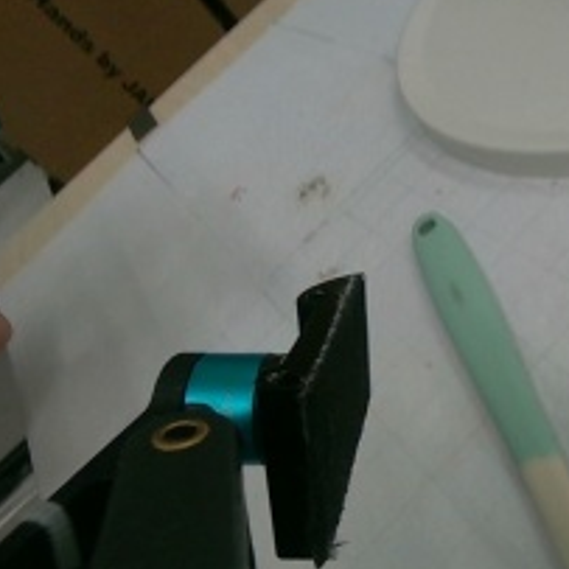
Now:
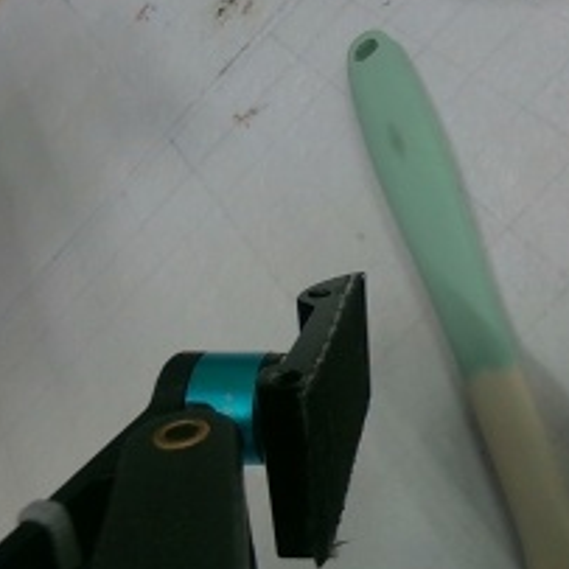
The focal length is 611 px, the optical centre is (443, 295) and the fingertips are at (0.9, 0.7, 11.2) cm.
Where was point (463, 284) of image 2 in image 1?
[513, 398]
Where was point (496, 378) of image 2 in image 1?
[542, 464]
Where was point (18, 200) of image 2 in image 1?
[125, 342]
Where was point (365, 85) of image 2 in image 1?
[428, 252]
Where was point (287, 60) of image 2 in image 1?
[360, 232]
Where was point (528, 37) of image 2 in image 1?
[548, 219]
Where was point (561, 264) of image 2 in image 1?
out of view
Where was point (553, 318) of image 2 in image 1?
out of view
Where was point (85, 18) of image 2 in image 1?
[184, 198]
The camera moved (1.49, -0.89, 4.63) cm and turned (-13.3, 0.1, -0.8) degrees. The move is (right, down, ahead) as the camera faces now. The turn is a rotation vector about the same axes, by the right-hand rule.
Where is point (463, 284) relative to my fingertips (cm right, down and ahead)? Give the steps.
Match in image 1: (513, 398)
Lens distortion: small
With the camera's turn undone = (513, 398) rotated by (13.3, -0.1, 0.8) degrees = (511, 256)
Disparity in x = 511 - 463 = 48 px
Pixels from centre = 511 - 443 = 68 px
Depth = (focal length * move right - pixels from centre * move ahead) / disparity = (611 * 1.49 - 68 * 4.63) / 48 = (910.39 - 314.84) / 48 = 595.55 / 48 = 12.4 cm
Right of the camera = (x - centre x) * depth / focal length = (463 - 443) * 12.4 / 611 = 0.4 cm
Down from the camera = (y - centre y) * depth / focal length = (284 - 295) * 12.4 / 611 = -0.2 cm
Offset = (right, down, depth) - fingertips = (0.4, -0.2, 12.4) - (0.9, 0.7, 11.2) = (-0.5, -0.9, 1.2) cm
Between the fingers? maybe
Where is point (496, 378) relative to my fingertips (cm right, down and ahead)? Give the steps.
Match in image 1: (542, 464)
Lens distortion: small
With the camera's turn undone = (542, 464) rotated by (13.3, -0.1, 0.8) degrees = (536, 319)
Disparity in y = 319 - 378 = -59 px
Pixels from centre = 319 - 295 = 24 px
Depth = (focal length * move down - pixels from centre * move ahead) / disparity = (611 * (-0.89) - 24 * 4.63) / (-59) = (-543.79 - 111.12) / (-59) = -654.91 / (-59) = 11.1 cm
Right of the camera = (x - centre x) * depth / focal length = (496 - 443) * 11.1 / 611 = 1.0 cm
Down from the camera = (y - centre y) * depth / focal length = (378 - 295) * 11.1 / 611 = 1.5 cm
Offset = (right, down, depth) - fingertips = (1.0, 1.5, 11.1) - (0.9, 0.7, 11.2) = (0.1, 0.8, -0.1) cm
Between the fingers? yes
